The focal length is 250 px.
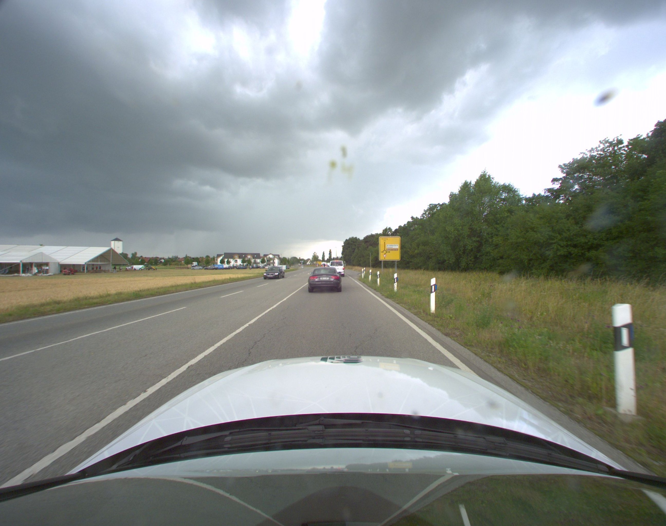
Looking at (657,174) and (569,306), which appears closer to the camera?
(569,306)

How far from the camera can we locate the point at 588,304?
7.20 metres

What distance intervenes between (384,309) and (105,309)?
10.5m

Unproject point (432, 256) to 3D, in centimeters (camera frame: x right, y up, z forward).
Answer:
(1253, 60, 3294)

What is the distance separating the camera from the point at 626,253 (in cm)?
1133

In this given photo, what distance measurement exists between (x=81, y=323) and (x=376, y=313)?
854cm

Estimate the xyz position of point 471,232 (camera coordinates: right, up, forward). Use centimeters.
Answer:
(1335, 281, 2477)

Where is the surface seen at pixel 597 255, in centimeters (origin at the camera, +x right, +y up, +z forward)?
(1282, 28, 1229)

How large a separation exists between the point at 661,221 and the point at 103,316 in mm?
21252

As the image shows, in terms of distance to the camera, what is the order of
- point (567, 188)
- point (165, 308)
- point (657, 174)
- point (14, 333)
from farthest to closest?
point (567, 188)
point (657, 174)
point (165, 308)
point (14, 333)

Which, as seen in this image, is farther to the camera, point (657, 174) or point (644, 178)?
point (644, 178)

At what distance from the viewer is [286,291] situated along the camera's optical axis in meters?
14.5

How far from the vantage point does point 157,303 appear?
1095cm

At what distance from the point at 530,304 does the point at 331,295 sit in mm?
7675

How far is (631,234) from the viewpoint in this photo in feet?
38.1

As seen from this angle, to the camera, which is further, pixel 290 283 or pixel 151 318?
pixel 290 283

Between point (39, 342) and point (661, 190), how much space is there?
2040 cm

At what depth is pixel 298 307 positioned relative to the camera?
8918 mm

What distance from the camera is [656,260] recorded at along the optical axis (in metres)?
11.1

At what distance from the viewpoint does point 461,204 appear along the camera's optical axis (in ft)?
80.8

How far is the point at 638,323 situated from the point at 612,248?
11.7m

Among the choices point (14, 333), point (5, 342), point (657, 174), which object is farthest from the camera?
point (657, 174)

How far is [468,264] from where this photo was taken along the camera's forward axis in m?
26.8
